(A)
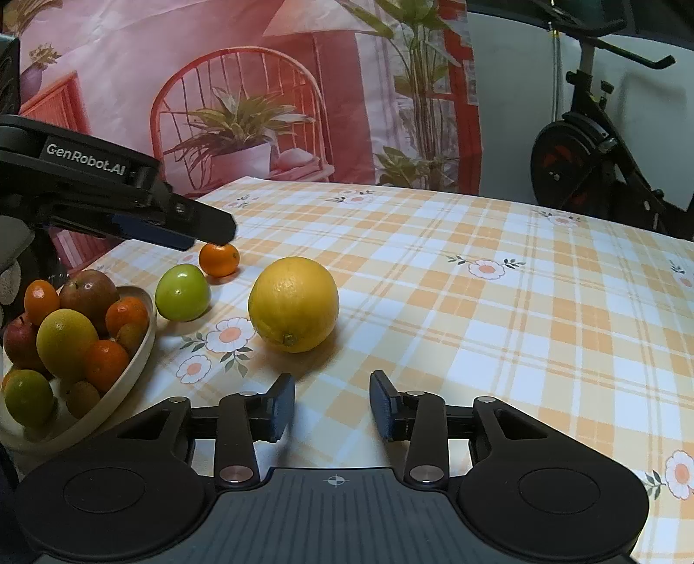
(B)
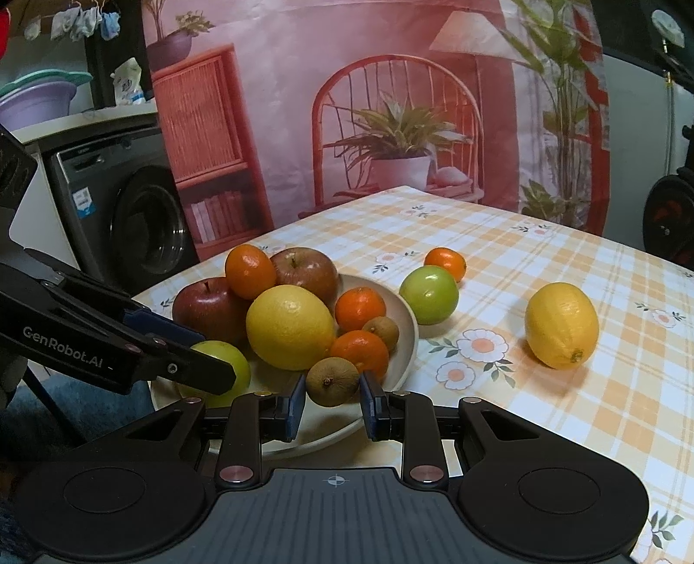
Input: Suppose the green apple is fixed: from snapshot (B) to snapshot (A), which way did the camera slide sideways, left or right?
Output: Right
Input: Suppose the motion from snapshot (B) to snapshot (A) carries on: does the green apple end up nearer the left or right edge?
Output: Left
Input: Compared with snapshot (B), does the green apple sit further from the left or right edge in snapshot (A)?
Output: Right
